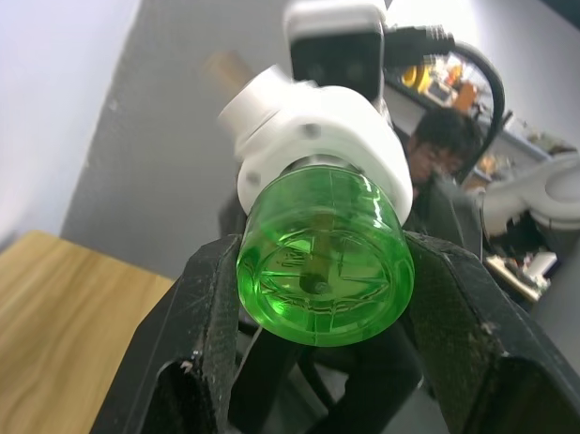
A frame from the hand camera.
The range from the camera to the spot at pixel [287, 248] is 9.0 centimetres.
Between the spot at pixel [81, 340] and the spot at pixel [249, 169], the one that lies farther from the camera is the spot at pixel [81, 340].
Checking the spot at pixel [101, 171] against the spot at pixel [401, 203], the one with less depth is the spot at pixel [401, 203].
When the spot at pixel [64, 398] and the spot at pixel [75, 275] are compared by distance to the camera, the closer is the spot at pixel [64, 398].
The spot at pixel [81, 340] and the spot at pixel [401, 203] sit about 41.7 centimetres from each other.
The 3D distance between the spot at pixel [64, 398] and the spot at pixel [75, 275] comes to 18.4 centimetres.
The spot at pixel [249, 169] and the spot at pixel [287, 248] sit about 4.9 centimetres from each other.
